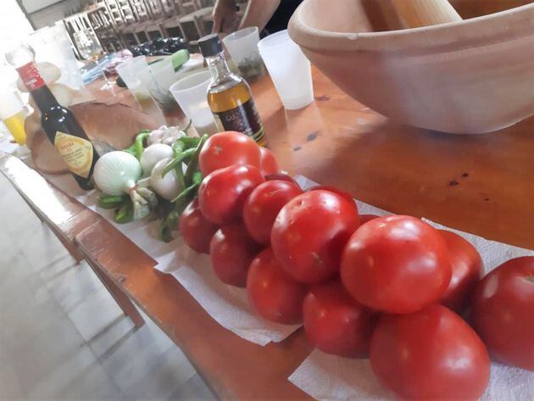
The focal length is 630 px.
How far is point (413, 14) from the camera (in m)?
0.763
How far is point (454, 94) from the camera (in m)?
0.654
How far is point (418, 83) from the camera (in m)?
0.654
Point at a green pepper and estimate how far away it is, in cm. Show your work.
Position in the image: (194, 161)
Edge pixels: (186, 184), (204, 134)
Span in pixels = √((204 - 186)² + (184 - 134)²) = 53 px
Physical span ≈ 6.9 cm
Depth = focal length × physical span / span in pixels = 630 × 6.9 / 53 = 82.0 cm
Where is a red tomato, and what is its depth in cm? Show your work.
Position in the image: (396, 264)
Edge pixels: (341, 264), (450, 265)
Span in pixels = √((450 - 341)² + (265 - 264)²) = 109 px
Physical span ≈ 9.2 cm
Depth = focal length × physical span / span in pixels = 630 × 9.2 / 109 = 53.2 cm
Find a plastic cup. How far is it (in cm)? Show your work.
Position in the image: (287, 69)
Edge pixels: (272, 35), (303, 106)
Span in pixels = √((303 - 272)² + (106 - 35)²) = 77 px
Physical span ≈ 11.8 cm
Depth = focal length × physical span / span in pixels = 630 × 11.8 / 77 = 96.5 cm
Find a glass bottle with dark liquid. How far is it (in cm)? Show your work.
Position in the image: (57, 119)
Edge pixels: (16, 50), (92, 186)
Span in pixels = √((92 - 16)² + (186 - 50)²) = 156 px
Physical span ≈ 23.0 cm
Depth = focal length × physical span / span in pixels = 630 × 23.0 / 156 = 92.9 cm
